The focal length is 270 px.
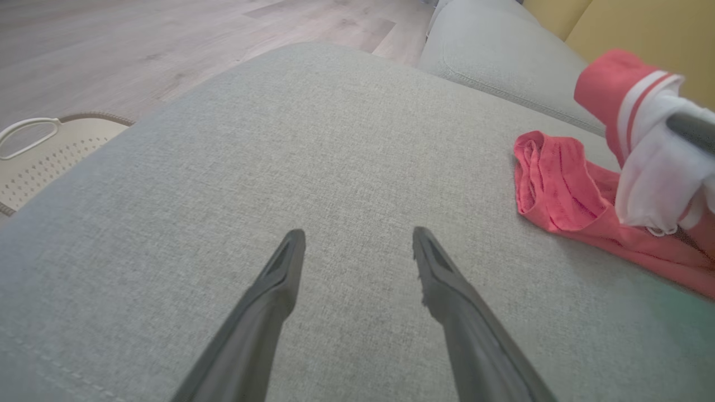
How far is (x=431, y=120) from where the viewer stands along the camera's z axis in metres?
0.28

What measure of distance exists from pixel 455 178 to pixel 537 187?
0.195ft

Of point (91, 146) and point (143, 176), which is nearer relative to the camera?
point (143, 176)

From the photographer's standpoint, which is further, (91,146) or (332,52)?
(91,146)

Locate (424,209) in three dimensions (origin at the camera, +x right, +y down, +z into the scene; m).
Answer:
(0.048, -0.003, 0.194)

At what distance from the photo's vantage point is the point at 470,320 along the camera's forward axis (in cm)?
6.9

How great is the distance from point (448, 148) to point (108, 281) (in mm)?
257

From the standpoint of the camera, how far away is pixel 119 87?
31.89 inches

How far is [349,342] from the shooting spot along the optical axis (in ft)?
0.45

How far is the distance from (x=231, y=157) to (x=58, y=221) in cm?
10.6

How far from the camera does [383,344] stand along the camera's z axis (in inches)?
5.49

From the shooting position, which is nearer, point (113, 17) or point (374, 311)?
point (374, 311)

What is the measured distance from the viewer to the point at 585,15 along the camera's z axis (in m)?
1.16

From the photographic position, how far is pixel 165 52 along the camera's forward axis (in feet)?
3.28

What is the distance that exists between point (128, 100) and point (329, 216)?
95.5 cm

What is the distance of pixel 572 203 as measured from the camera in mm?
198

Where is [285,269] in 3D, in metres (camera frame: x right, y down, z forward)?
(-0.022, 0.017, 0.084)

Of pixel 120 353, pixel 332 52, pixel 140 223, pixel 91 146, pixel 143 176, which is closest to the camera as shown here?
pixel 120 353

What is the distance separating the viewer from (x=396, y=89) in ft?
1.03

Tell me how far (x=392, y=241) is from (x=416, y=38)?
2185 millimetres

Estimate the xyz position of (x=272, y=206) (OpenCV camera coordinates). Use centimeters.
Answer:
(-5.4, -0.4, 17.4)

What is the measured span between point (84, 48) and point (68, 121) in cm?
74.6

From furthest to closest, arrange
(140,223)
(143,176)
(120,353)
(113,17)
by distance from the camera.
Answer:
(113,17) → (143,176) → (140,223) → (120,353)
